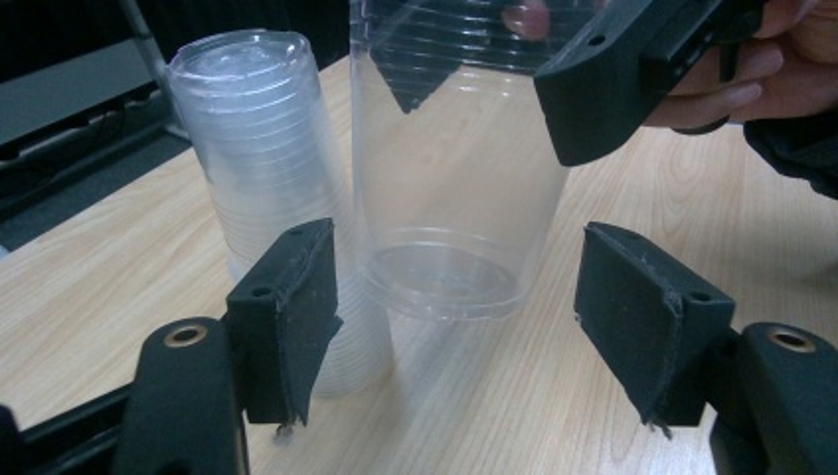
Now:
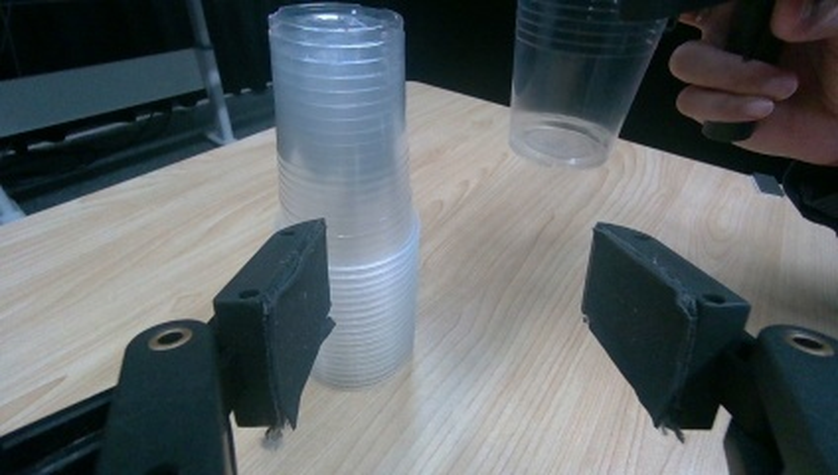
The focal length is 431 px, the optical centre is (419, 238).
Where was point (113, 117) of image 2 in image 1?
[65, 125]
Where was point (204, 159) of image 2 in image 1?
[160, 173]
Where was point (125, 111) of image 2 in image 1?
[76, 117]
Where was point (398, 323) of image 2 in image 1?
[370, 331]
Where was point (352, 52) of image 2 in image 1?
[261, 93]
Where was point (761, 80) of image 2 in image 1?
moved
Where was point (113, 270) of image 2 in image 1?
[85, 310]
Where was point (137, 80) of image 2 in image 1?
[79, 83]
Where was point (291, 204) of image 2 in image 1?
[237, 244]
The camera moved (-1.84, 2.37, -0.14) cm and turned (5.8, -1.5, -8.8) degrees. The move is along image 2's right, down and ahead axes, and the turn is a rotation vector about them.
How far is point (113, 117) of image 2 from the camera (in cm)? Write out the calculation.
In image 1: (65, 125)
Lens distortion: small
Corrected for the turn = (65, 125) rotated by (-5.8, 1.5, 8.8) degrees = (109, 123)
Disparity in y = 123 - 117 = 6 px, too small to triangulate
Estimated depth ~ 177.7 cm
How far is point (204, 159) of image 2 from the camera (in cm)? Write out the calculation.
In image 1: (160, 173)
Lens distortion: small
Corrected for the turn = (160, 173) rotated by (-5.8, 1.5, 8.8) degrees = (188, 181)
Disparity in y = 181 - 159 = 22 px
Pixels from centre = 181 - 238 = -57 px
Depth = (focal length * move down - pixels from centre * move ahead) / disparity = (431 * 2.37 - (-57) * (-0.14)) / 22 = (1021.47 - 7.98) / 22 = 1013.49 / 22 = 46.1 cm
